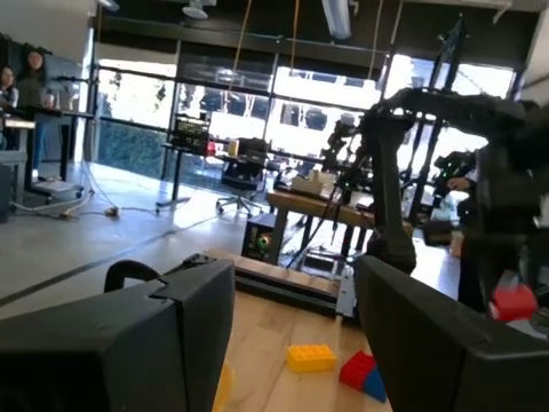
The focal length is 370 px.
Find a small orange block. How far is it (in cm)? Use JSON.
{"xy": [311, 358], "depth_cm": 50.6}
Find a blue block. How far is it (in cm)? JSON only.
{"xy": [373, 388], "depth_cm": 47.4}
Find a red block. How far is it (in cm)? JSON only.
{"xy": [360, 365], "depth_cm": 50.4}
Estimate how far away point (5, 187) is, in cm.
294.7
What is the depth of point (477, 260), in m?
0.427
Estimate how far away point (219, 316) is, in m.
0.085
